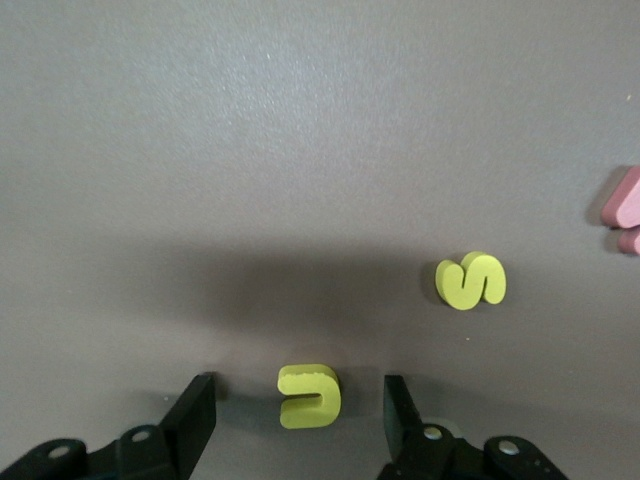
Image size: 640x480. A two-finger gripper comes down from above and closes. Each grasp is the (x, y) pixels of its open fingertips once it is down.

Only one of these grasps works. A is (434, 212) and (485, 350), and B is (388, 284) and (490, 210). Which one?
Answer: A

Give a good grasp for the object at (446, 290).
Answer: [[421, 321], [514, 238]]

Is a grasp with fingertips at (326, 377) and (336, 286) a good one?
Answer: No

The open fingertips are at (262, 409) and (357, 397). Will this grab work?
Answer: Yes

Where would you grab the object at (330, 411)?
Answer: [[251, 394], [366, 391]]

